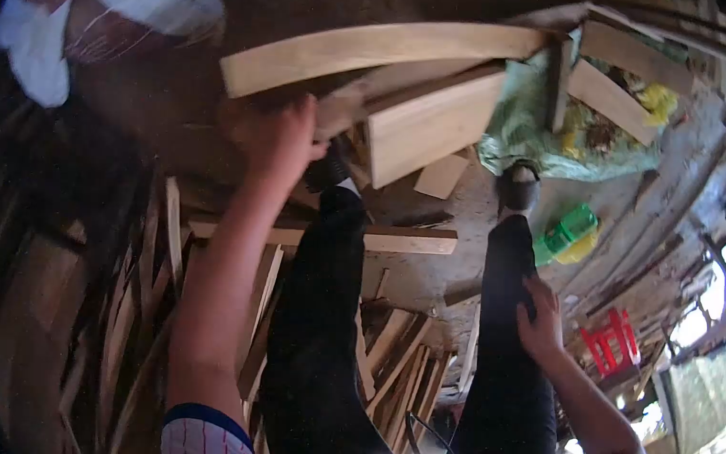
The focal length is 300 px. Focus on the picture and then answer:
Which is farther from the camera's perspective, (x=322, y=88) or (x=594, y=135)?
(x=594, y=135)

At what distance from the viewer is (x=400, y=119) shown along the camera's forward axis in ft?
1.383

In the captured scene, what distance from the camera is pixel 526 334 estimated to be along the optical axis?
0.423 meters

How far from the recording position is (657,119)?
48.2 cm

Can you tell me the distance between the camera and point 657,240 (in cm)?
90.7

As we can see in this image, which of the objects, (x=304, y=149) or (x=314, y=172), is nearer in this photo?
(x=304, y=149)

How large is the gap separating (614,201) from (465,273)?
62.3cm

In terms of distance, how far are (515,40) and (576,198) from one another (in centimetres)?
67.0

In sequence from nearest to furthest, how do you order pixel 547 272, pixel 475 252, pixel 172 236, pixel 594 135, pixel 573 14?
pixel 573 14
pixel 594 135
pixel 172 236
pixel 475 252
pixel 547 272

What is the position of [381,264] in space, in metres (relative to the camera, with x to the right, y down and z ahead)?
(0.063, 0.128, 1.010)

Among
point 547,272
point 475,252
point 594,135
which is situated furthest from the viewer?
point 547,272

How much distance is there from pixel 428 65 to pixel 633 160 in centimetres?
76.2

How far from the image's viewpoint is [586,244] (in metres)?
0.869

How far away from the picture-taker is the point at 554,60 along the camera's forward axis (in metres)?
0.402

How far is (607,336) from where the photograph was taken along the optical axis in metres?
1.563

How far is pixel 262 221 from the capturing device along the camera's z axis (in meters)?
0.329

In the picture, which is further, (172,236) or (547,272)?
(547,272)

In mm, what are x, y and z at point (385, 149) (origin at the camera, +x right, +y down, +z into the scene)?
(36, -127, 478)

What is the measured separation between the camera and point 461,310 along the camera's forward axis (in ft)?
4.228

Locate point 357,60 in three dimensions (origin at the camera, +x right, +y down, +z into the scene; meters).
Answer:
(-0.014, -0.210, 0.335)

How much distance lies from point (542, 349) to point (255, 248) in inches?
17.95

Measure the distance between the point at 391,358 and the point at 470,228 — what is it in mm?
695

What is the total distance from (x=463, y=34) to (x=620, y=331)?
2.238 meters
